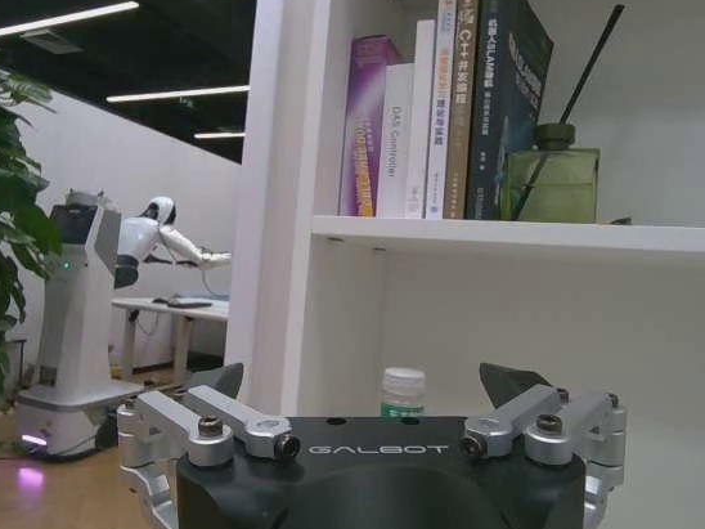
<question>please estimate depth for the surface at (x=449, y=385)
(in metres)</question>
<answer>The surface at (x=449, y=385) sits about 0.671 m away.</answer>
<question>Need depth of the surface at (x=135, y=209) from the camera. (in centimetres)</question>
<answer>The depth is 397.5 cm.</answer>
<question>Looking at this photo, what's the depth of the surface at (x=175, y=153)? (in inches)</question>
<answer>The depth is 170.7 in.</answer>
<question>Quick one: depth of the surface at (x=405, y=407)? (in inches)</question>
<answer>I'd estimate 18.3 in.</answer>
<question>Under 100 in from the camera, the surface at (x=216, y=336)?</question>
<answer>nope</answer>
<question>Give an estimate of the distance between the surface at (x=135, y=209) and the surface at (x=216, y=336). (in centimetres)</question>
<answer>They're about 125.4 cm apart.</answer>
